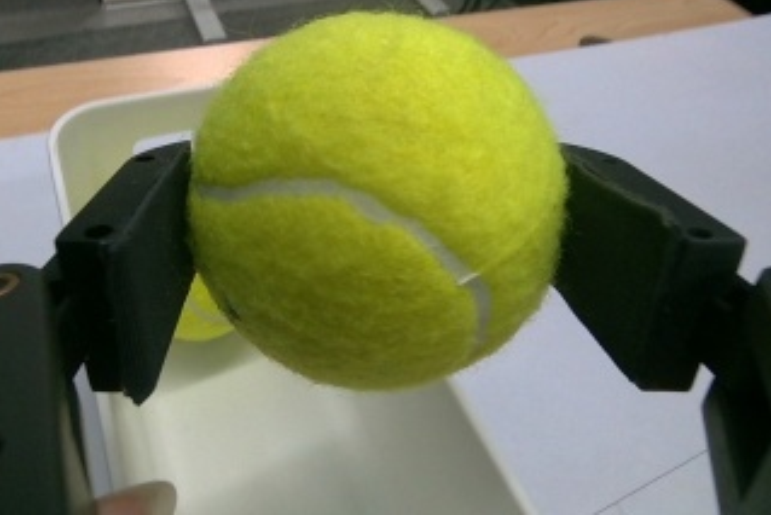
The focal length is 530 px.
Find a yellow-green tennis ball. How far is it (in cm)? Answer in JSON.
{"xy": [380, 182], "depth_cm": 7.7}
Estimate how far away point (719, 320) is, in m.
0.08
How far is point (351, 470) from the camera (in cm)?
22.0
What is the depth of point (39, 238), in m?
0.28
